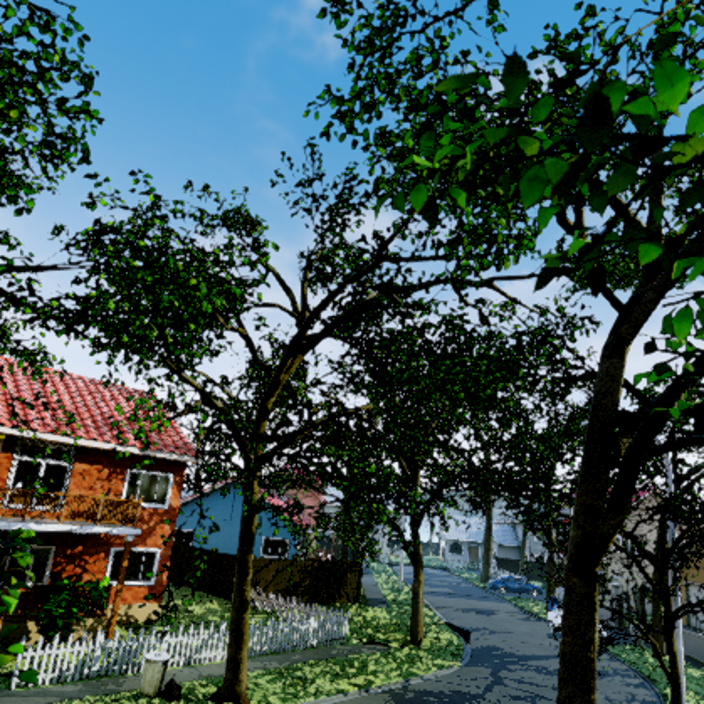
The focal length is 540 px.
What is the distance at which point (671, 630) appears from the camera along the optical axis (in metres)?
11.3

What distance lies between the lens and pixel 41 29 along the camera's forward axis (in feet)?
24.1

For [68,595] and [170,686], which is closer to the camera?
[170,686]

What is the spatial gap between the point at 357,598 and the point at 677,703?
73.5 feet

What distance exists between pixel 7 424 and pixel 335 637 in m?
14.3

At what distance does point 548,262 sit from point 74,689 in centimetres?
1719

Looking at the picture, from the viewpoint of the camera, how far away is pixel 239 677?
546 inches

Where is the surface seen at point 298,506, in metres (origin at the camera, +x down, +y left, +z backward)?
(7.42, 2.51, -25.23)

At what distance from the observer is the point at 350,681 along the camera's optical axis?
54.2 feet

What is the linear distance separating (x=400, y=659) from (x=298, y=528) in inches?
284

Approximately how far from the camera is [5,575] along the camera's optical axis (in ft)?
5.14

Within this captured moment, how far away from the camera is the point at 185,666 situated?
16.4 metres

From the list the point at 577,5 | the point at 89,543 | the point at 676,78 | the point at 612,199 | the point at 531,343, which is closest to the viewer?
the point at 676,78

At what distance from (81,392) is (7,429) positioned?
5.31 meters

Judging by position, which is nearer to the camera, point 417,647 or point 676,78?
point 676,78

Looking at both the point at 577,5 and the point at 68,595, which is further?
the point at 68,595

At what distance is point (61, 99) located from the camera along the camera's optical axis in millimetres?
6884

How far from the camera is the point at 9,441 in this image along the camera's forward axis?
61.4 ft

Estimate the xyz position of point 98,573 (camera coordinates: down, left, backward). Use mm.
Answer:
(8405, 9502, -20045)

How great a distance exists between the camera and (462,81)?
2.55ft

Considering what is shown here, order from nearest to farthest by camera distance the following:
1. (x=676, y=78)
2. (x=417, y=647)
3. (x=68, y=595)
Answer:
(x=676, y=78), (x=68, y=595), (x=417, y=647)

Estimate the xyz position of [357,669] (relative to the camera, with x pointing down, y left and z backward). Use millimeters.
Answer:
(10933, -195, -17847)

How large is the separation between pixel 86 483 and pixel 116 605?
192 inches
